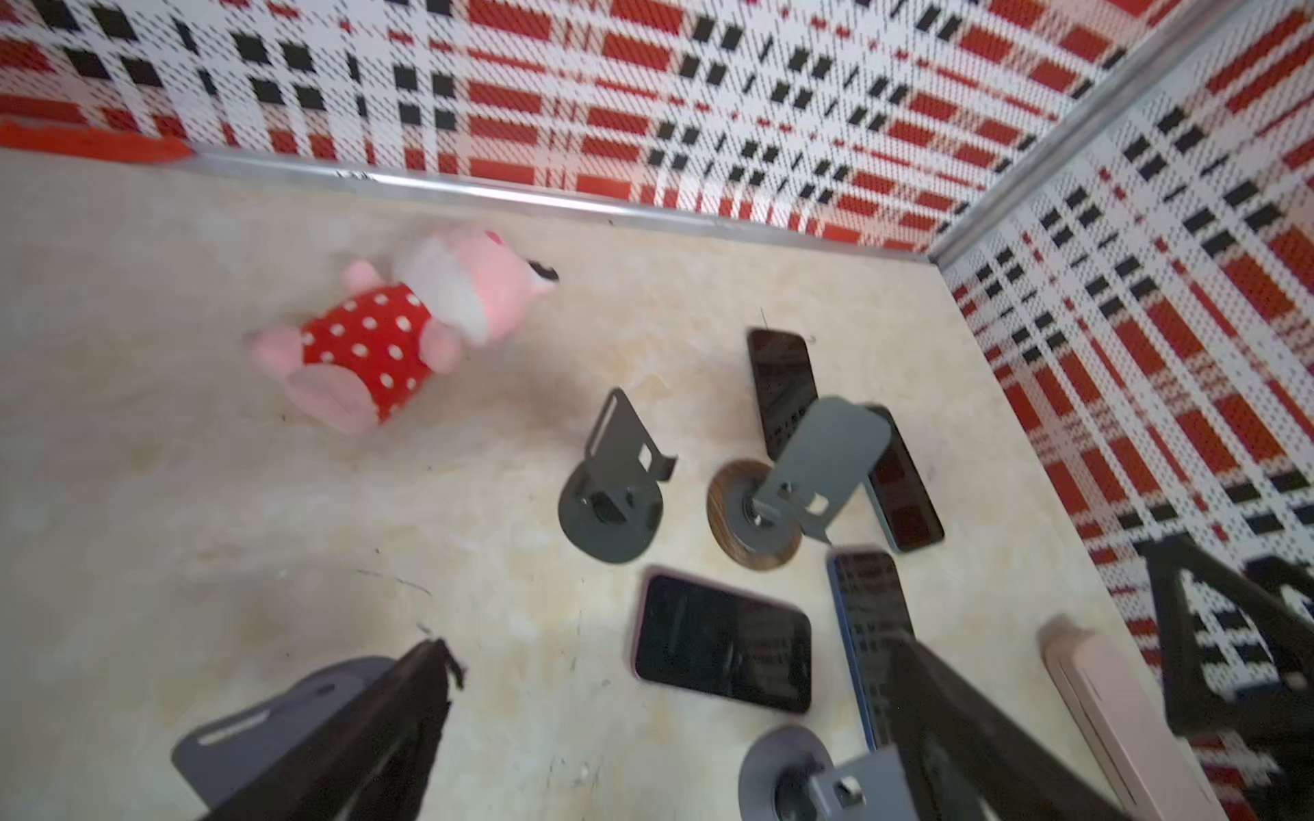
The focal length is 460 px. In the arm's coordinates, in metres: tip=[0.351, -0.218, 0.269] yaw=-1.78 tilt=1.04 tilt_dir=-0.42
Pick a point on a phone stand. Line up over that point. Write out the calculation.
Phone stand: pixel (768, 505)
Spot straight below the gripper: (527, 697)
Offset right in the image ≈ 0.156 m
Offset up in the image ≈ 0.117 m
Image right, in the arm's axes = (cos(yaw), sin(yaw)) = (cos(-1.78), sin(-1.78)) = (-0.208, -0.978)
Image up, in the arm's axes = (-sin(yaw), cos(yaw)) = (0.978, -0.208)
Move = offset right × image right + offset up × image up = 0.156 × (-0.208, -0.978) + 0.117 × (0.978, -0.208) = (0.082, -0.177) m
New position = tip + move = (0.351, -0.218) + (0.082, -0.177) = (0.433, -0.395) m
Distance to move = √(0.082² + (-0.177)²) = 0.195 m
Lined up already (within 0.02 m)? 0.195 ≥ 0.02, so no
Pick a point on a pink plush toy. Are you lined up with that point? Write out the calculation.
Pink plush toy: pixel (353, 363)
Spot straight below the gripper: (527, 697)
Offset right in the image ≈ -0.138 m
Offset up in the image ≈ 0.170 m
Image right, in the arm's axes = (cos(yaw), sin(yaw)) = (cos(-1.78), sin(-1.78)) = (-0.208, -0.978)
Image up, in the arm's axes = (-sin(yaw), cos(yaw)) = (0.978, -0.208)
Move = offset right × image right + offset up × image up = -0.138 × (-0.208, -0.978) + 0.170 × (0.978, -0.208) = (0.195, 0.100) m
New position = tip + move = (0.351, -0.218) + (0.195, 0.100) = (0.546, -0.118) m
Distance to move = √(0.195² + 0.100²) = 0.219 m
Lined up (within 0.02 m)? 0.219 ≥ 0.02, so no
